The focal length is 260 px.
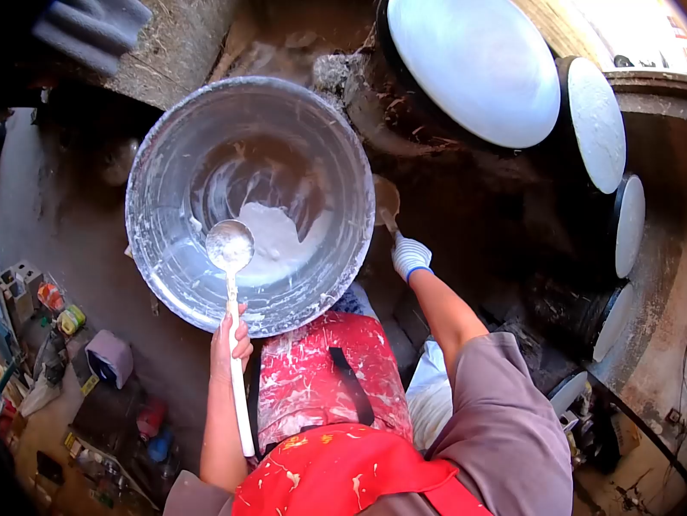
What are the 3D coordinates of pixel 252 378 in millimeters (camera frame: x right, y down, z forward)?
(-195, 251, 490)

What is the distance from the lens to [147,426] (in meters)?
0.993

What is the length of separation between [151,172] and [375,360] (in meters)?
0.658

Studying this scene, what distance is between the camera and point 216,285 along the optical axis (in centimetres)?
60.6

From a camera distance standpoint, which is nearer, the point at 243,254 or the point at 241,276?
the point at 243,254

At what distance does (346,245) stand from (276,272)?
0.698 feet

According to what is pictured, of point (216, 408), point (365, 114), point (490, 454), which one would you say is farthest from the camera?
point (365, 114)

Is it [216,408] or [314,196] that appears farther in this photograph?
[314,196]

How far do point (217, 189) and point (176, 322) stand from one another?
1.060m

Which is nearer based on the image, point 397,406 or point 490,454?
point 490,454

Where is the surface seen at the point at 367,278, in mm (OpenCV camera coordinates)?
(114, 97, 1254)

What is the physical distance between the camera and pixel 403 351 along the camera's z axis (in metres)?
1.088

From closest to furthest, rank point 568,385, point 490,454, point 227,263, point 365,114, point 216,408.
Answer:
1. point 490,454
2. point 216,408
3. point 227,263
4. point 365,114
5. point 568,385

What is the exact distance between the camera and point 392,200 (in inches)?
28.98

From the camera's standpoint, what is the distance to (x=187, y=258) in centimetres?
57.8

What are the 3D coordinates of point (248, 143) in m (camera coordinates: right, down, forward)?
(-0.234, -0.281, 0.574)

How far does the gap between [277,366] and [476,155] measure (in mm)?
868

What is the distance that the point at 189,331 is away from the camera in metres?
1.223

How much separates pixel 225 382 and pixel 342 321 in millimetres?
372

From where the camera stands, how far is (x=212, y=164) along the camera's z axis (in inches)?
22.35

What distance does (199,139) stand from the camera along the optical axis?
19.99 inches

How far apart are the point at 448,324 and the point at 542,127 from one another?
0.402 metres

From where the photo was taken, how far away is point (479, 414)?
20.1 cm
